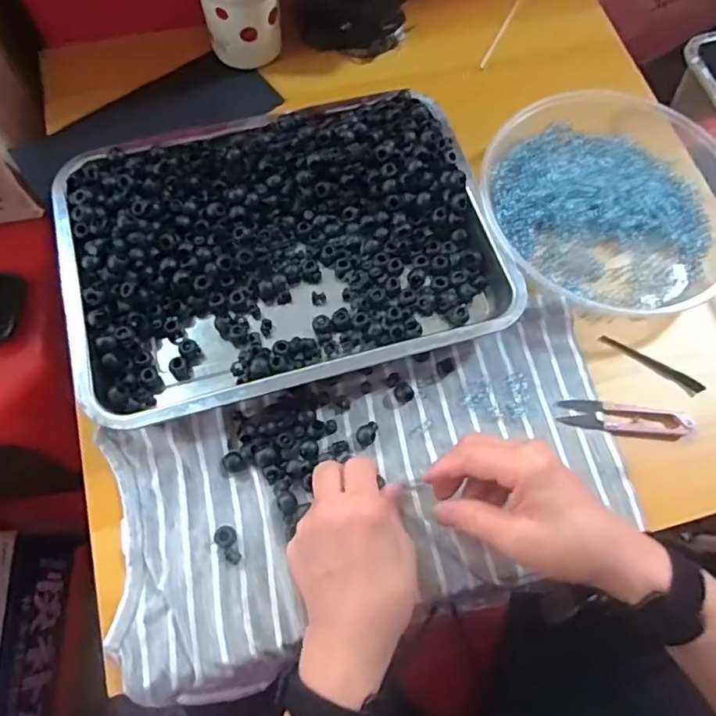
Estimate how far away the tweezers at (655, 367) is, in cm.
48.2
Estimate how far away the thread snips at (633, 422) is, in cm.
46.0
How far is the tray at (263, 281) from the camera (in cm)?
48.4
